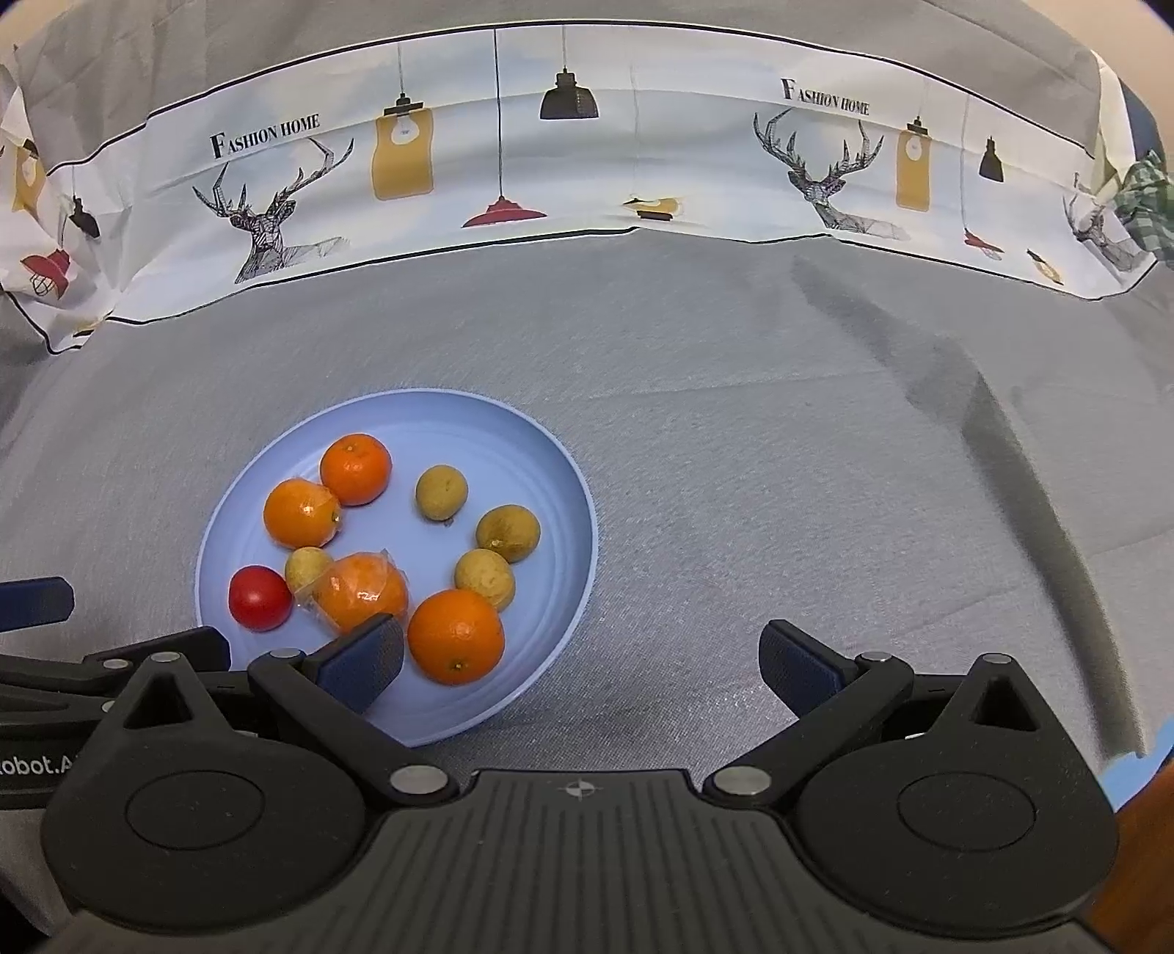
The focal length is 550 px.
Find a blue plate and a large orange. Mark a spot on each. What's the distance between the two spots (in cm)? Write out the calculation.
Blue plate: at (507, 459), depth ~ 29.1 cm
Large orange: at (454, 630), depth ~ 20.3 cm
Difference in the image plane ~ 7.2 cm
Depth difference = 29.1 - 20.3 = 8.8 cm
Total distance = sqrt(difference in the image plane**2 + depth difference**2) = sqrt(7.2**2 + 8.8**2) = 11.4 cm
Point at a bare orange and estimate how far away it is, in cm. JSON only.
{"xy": [303, 514], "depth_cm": 24.1}
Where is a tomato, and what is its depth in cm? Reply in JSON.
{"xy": [258, 594], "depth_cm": 21.7}
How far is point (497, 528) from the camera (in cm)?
24.4
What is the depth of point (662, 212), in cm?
46.4
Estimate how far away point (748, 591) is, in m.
0.250
